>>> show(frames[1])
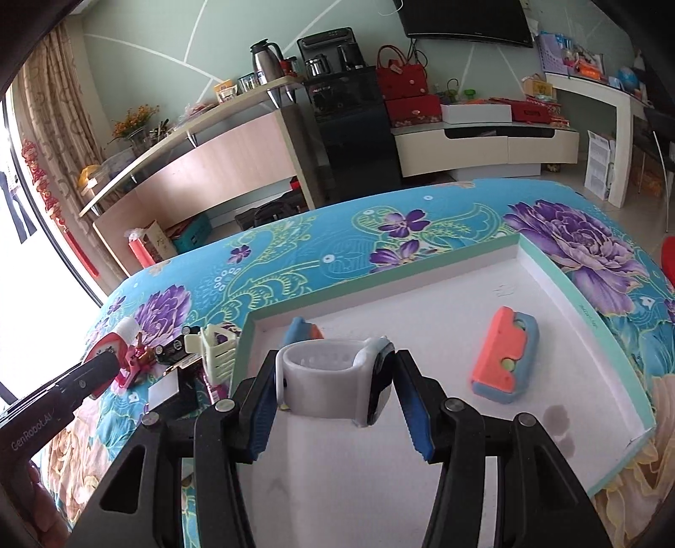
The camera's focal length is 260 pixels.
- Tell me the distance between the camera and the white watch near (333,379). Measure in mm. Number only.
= 85
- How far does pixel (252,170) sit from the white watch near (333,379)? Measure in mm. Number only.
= 1487
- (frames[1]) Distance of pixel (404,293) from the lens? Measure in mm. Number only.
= 242
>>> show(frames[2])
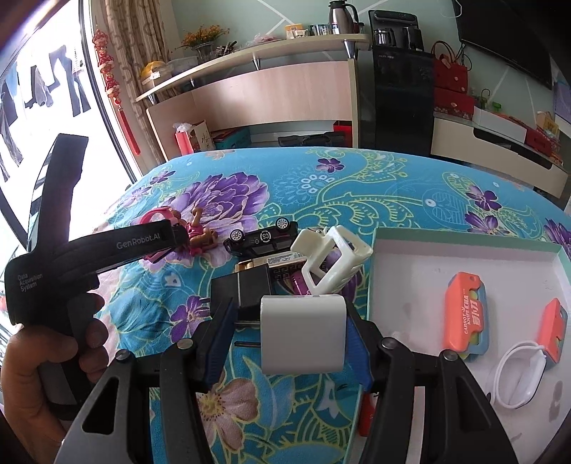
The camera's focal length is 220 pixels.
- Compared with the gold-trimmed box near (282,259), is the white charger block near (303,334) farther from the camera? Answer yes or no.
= no
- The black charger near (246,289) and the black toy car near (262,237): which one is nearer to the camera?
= black charger
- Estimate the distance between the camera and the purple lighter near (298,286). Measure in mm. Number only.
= 181
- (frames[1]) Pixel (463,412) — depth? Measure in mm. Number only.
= 70
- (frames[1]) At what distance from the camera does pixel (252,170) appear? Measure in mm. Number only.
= 1302
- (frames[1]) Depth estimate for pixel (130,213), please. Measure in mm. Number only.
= 1223
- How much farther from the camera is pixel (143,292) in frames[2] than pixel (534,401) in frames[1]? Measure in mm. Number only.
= 76
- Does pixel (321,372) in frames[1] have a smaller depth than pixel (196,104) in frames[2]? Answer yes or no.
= yes
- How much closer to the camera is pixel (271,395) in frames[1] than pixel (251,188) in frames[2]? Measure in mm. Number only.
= 218
